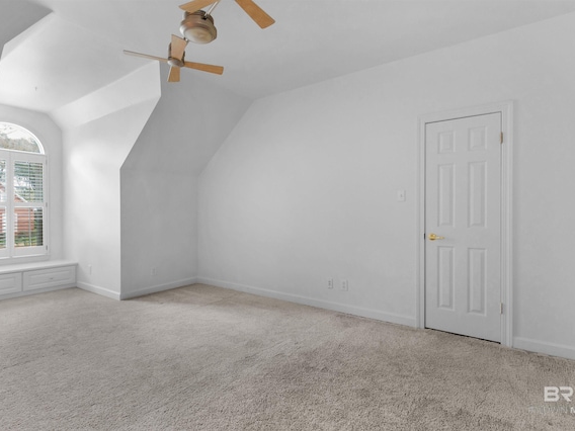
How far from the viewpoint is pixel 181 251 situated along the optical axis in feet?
17.7

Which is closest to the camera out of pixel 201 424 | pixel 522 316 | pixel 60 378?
pixel 201 424

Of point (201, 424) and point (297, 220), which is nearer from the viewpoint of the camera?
point (201, 424)

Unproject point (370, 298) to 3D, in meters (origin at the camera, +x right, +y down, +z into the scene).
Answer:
(0.92, 0.93, 3.88)

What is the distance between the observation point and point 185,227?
5.47 m

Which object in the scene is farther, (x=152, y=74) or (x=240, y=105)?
(x=240, y=105)

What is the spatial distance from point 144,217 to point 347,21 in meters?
3.61

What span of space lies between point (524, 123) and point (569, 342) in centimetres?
184

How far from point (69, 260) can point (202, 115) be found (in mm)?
3237

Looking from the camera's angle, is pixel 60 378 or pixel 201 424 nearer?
pixel 201 424

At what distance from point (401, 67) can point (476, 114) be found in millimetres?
936

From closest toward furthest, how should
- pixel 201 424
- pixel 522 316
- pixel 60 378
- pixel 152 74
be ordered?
pixel 201 424 → pixel 60 378 → pixel 522 316 → pixel 152 74

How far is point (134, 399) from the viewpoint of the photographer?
224 centimetres

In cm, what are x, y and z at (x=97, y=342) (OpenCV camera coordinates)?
(-173, 116, 316)

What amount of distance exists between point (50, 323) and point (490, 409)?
4082 millimetres

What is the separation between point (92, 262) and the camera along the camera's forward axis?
5102mm

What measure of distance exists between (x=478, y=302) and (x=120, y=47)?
418 centimetres

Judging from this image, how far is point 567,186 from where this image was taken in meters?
2.80

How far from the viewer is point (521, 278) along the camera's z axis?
3.01m

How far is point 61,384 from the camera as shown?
7.89ft

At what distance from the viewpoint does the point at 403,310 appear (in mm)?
3642

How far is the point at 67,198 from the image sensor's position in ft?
18.4

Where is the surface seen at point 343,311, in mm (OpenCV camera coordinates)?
(658, 1120, 4062)
